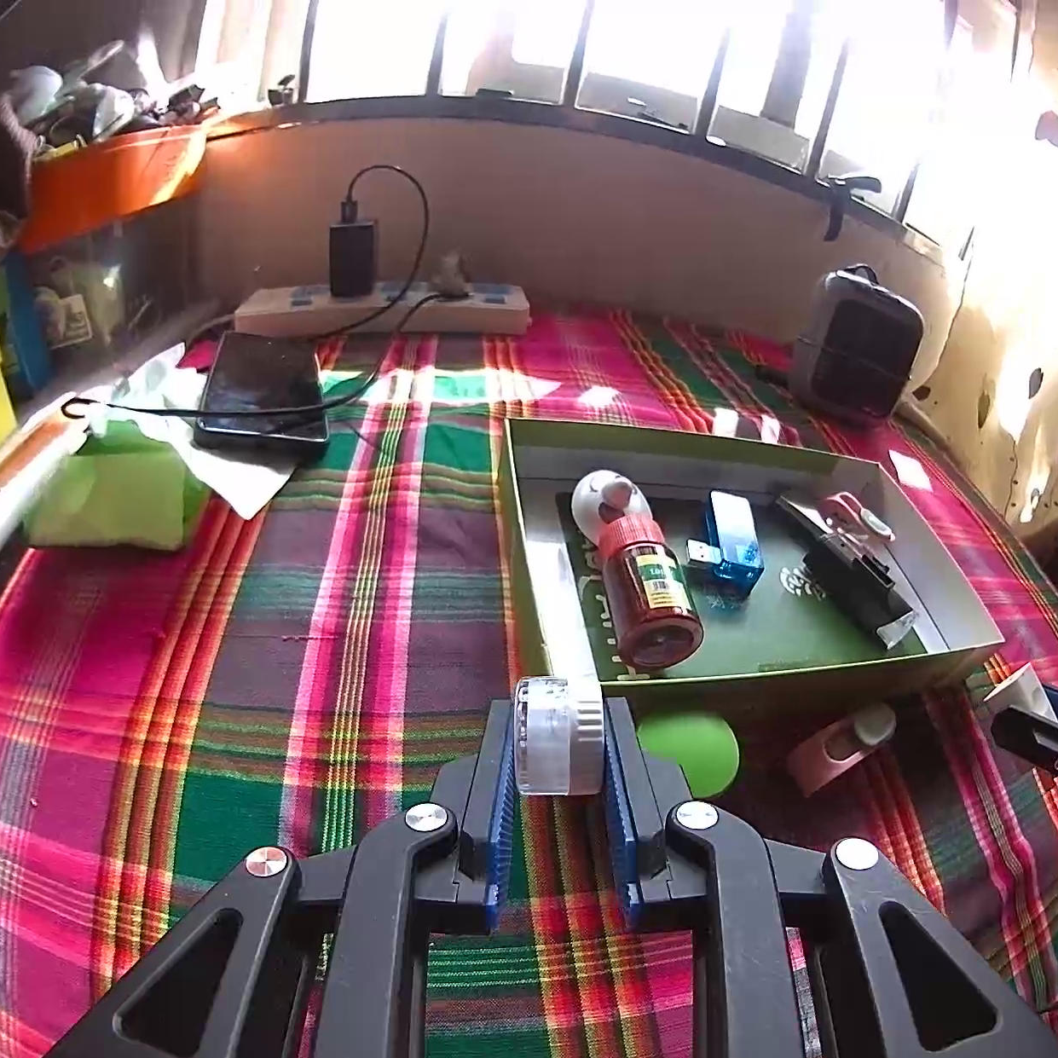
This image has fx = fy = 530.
The white lid width?
=> The white lid: about 1.9 centimetres.
how far the charger seen at (354, 259) from the white lid seen at (558, 733)
=> Approximately 42.3 centimetres.
I'd like the distance from the camera to the green box.
=> Depth: 15.9 centimetres.
The phone and the charger: which is further from the camera?
=> The charger sits farther back.
